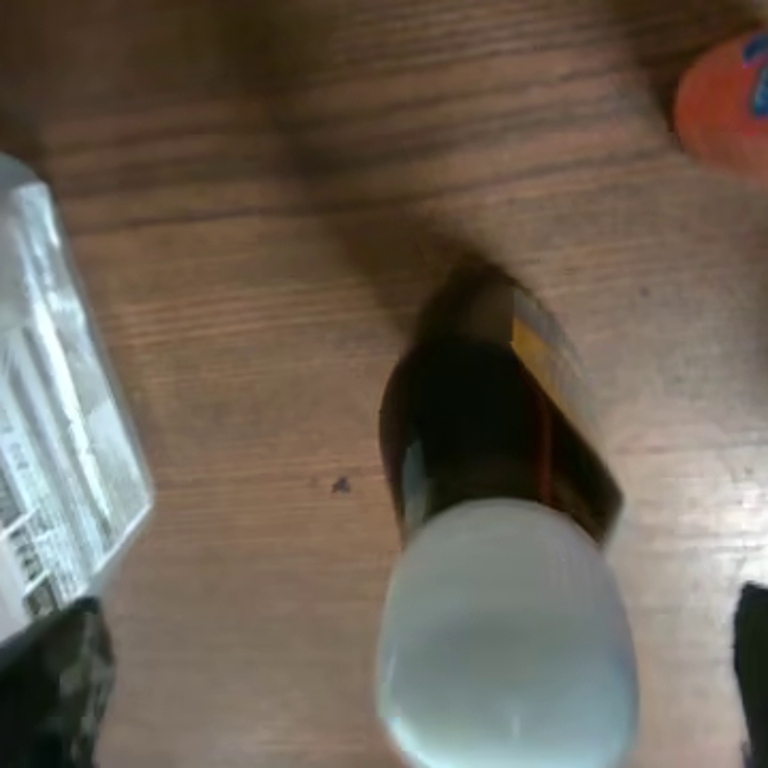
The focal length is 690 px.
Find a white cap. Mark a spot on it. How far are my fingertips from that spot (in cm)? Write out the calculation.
Where the fingertips would meet: pixel (393, 635), depth: about 9.5 cm
White cap: pixel (508, 675), depth: about 7.2 cm
Forward = object depth - fingertip depth = 7.2 - 9.5 = -2.3 cm
Right of the fingertips: about 1.2 cm
Down from the fingertips: about -0.4 cm
Total distance = sqrt(forward^2 + right^2 + down^2) = sqrt((-2.3)^2 + 1.2^2 + (-0.4)^2) = 2.6 cm
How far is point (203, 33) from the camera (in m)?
0.158
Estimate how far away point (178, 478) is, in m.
0.205
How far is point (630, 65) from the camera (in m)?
0.148
